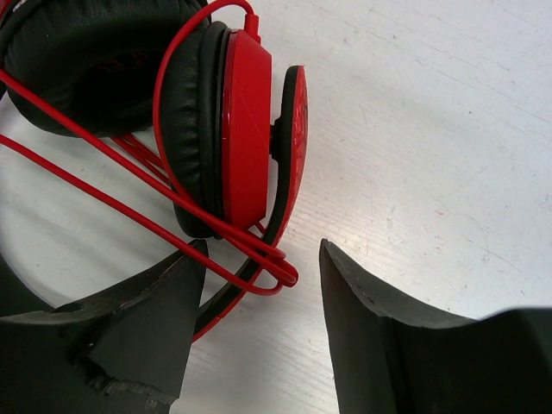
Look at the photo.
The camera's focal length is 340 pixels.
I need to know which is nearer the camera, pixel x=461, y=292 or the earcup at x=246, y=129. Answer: earcup at x=246, y=129
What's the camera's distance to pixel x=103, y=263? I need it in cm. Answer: 18.3
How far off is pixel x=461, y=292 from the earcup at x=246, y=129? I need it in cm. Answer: 16.7
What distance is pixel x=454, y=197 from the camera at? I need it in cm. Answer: 20.7
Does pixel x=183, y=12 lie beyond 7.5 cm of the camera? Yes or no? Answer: Yes.
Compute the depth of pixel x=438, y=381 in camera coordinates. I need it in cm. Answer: 4.9
